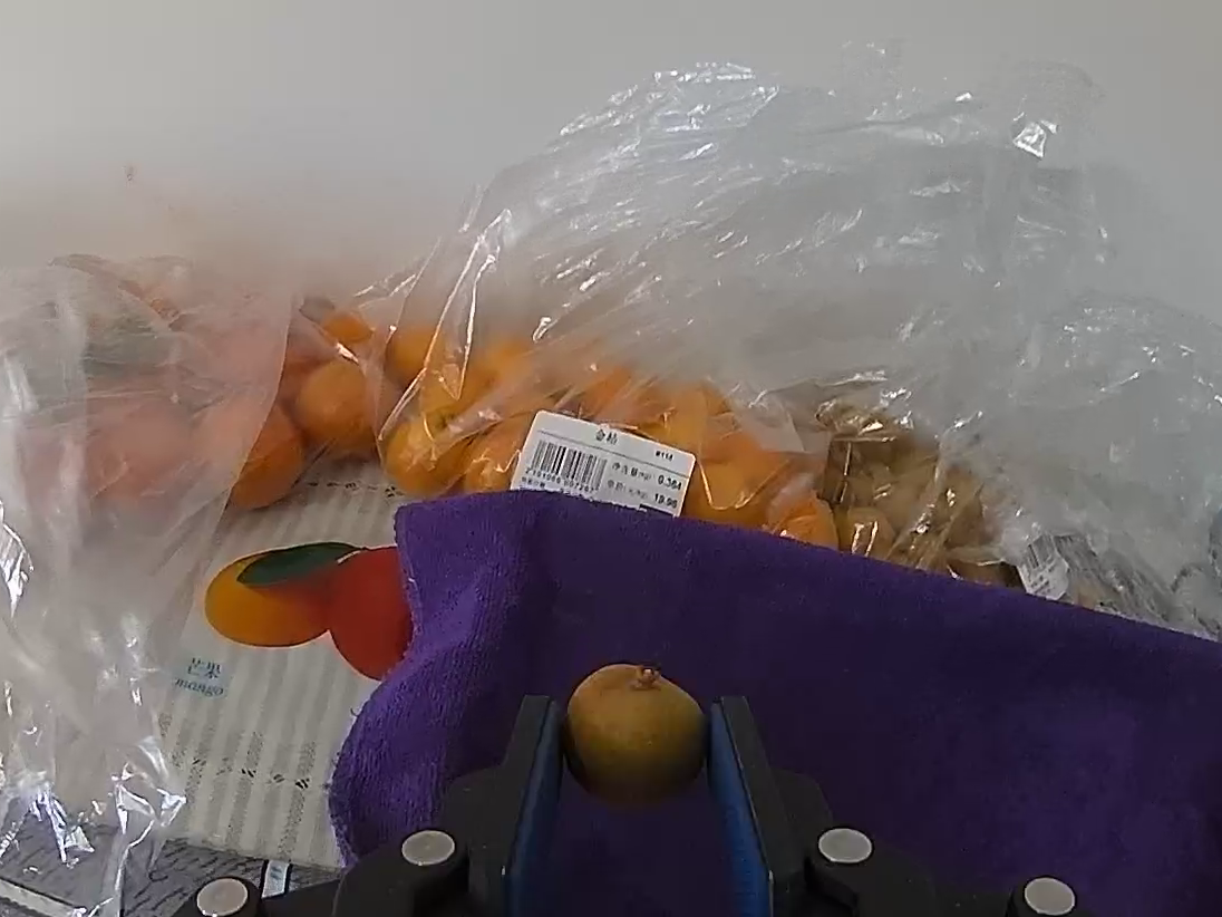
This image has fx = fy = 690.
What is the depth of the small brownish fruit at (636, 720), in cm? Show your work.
Real span ≈ 2.4 cm
Endpoints: (629, 803), (641, 665)
Span in the image = √((641 − 629)² + (803 − 665)²) = 139 px
Distance from the camera = focal length × real span ÷ span in the image = 690 × 2.4 ÷ 139 = 11.9 cm
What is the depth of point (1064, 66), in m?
0.21
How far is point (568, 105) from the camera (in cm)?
23.1
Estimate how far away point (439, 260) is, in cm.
22.1
